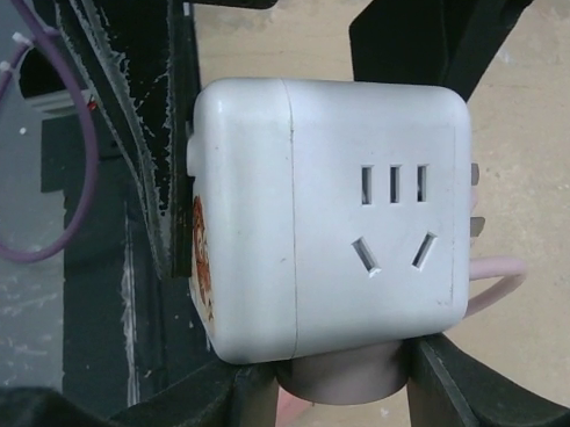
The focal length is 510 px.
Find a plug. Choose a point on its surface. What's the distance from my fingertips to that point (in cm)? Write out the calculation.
Where the fingertips would meet: at (342, 310), depth: about 14.8 cm
Plug: at (327, 161), depth: about 9.8 cm
Ahead = object depth - fingertip depth = 9.8 - 14.8 = -5.0 cm
Right of the fingertips: about -0.2 cm
Down from the fingertips: about -3.8 cm
Distance = sqrt(ahead^2 + right^2 + down^2) = sqrt((-5.0)^2 + (-0.2)^2 + (-3.8)^2) = 6.3 cm
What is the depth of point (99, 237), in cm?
37.2
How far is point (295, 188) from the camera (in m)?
0.095
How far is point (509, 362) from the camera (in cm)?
33.4
